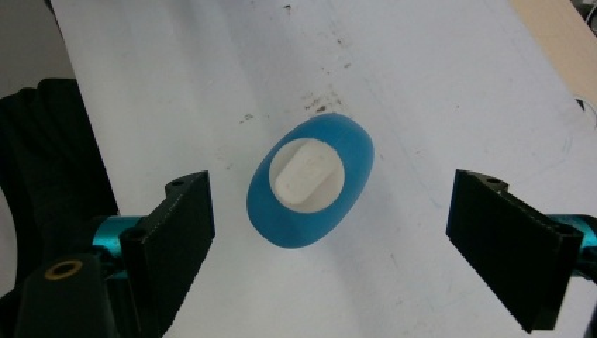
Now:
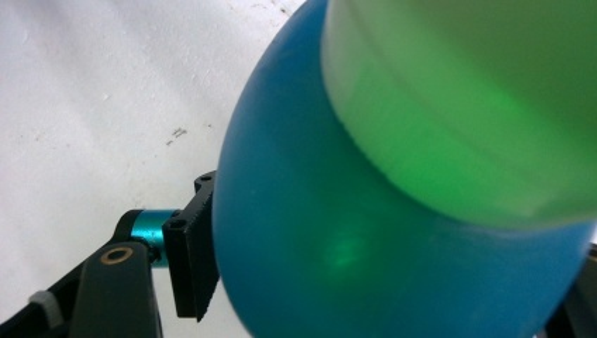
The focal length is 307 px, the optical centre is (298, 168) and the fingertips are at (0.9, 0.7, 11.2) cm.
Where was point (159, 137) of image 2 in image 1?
[236, 117]
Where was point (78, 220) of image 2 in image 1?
[183, 156]
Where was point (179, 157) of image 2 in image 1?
[245, 132]
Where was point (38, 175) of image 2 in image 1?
[167, 124]
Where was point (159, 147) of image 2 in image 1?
[235, 123]
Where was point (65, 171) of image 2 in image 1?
[181, 125]
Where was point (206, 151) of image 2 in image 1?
[261, 133]
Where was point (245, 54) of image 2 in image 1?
[302, 71]
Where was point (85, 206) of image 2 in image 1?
[188, 148]
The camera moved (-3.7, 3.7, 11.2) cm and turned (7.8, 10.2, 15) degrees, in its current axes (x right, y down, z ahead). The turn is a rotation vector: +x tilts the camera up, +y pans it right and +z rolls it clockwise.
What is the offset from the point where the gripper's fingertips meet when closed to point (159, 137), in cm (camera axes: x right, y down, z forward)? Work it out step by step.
Match in image 1: (236, 117)
Lens distortion: small
Corrected for the turn = (236, 117) rotated by (-7.8, -10.2, -15) degrees = (171, 183)
Disparity in y = 183 − 137 = 46 px
Pixels from centre = 183 − 168 = 15 px
Depth = (focal length × move down − pixels from centre × move ahead) ÷ disparity = (307 × 3.7 − 15 × 11.2) ÷ 46 = (1135.9 − 168) ÷ 46 = 967.9 ÷ 46 = 21.0 cm
Right of the camera = (x − centre x) × depth ÷ focal length = (159 − 298) × 21.0 ÷ 307 = -9.5 cm
Down from the camera = (y − centre y) × depth ÷ focal length = (137 − 168) × 21.0 ÷ 307 = -2.1 cm
From the fingertips = (right, down, depth) − fingertips = (-9.5, -2.1, 21.0) − (0.9, 0.7, 11.2) = (-10.4, -2.8, 9.8) cm
Between the fingers? no
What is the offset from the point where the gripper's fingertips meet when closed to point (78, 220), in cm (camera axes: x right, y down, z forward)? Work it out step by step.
Match in image 1: (183, 156)
Lens distortion: small
Corrected for the turn = (183, 156) rotated by (-7.8, -10.2, -15) degrees = (121, 239)
Disparity in x = 121 − 78 = 43 px
Pixels from centre = 121 − 298 = -177 px
Depth = (focal length × move right − pixels from centre × move ahead) ÷ disparity = (307 × (-3.7) − (-177) × 11.2) ÷ 43 = (-1135.9 − (-1982.4)) ÷ 43 = 846.5 ÷ 43 = 19.7 cm
Right of the camera = (x − centre x) × depth ÷ focal length = (78 − 298) × 19.7 ÷ 307 = -14.1 cm
Down from the camera = (y − centre y) × depth ÷ focal length = (220 − 168) × 19.7 ÷ 307 = 3.3 cm
From the fingertips = (right, down, depth) − fingertips = (-14.1, 3.3, 19.7) − (0.9, 0.7, 11.2) = (-15.0, 2.6, 8.5) cm
Between the fingers? no
